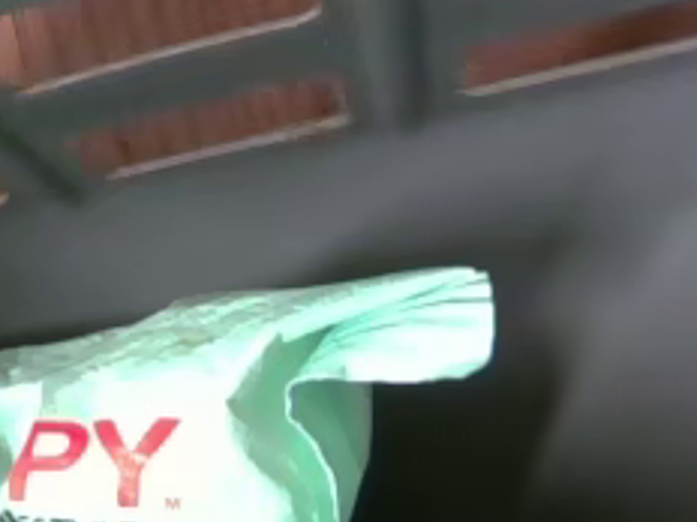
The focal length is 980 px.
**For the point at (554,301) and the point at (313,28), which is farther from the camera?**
The point at (554,301)

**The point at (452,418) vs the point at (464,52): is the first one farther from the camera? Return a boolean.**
True

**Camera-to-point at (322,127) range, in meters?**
0.096 m

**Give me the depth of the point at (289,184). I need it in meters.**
0.107 m

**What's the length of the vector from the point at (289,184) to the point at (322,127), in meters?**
0.012 m

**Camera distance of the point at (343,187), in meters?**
0.107 m

